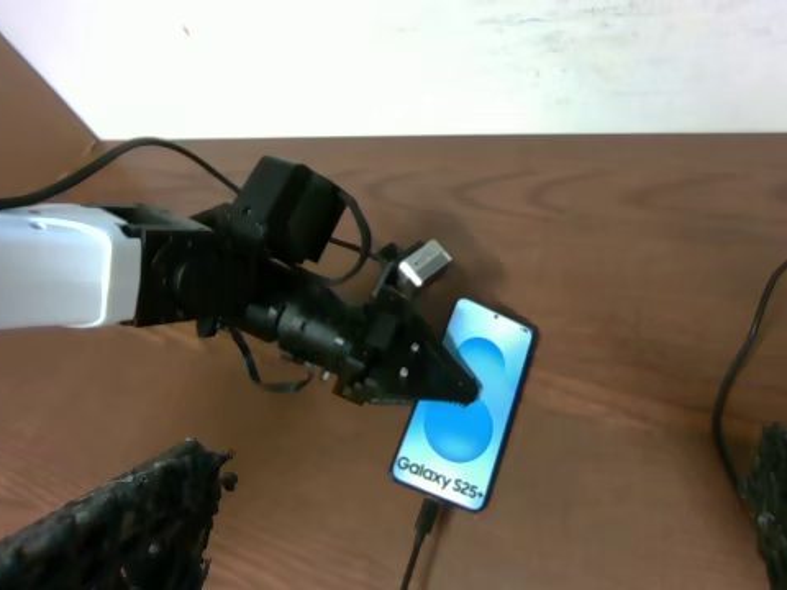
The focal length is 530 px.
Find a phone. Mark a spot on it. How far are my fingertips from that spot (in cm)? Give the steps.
Where the fingertips would meet: at (468, 487), depth ≈ 9.5 cm
Phone: at (453, 441), depth ≈ 39.9 cm
Ahead = object depth - fingertip depth = 39.9 - 9.5 = 30.4 cm
Right of the fingertips ≈ -1.2 cm
Down from the fingertips ≈ 7.7 cm
Distance = sqrt(ahead^2 + right^2 + down^2) = sqrt(30.4^2 + (-1.2)^2 + 7.7^2) = 31.4 cm
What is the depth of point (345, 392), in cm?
37.9
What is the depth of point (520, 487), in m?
0.396
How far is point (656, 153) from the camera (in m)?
0.579
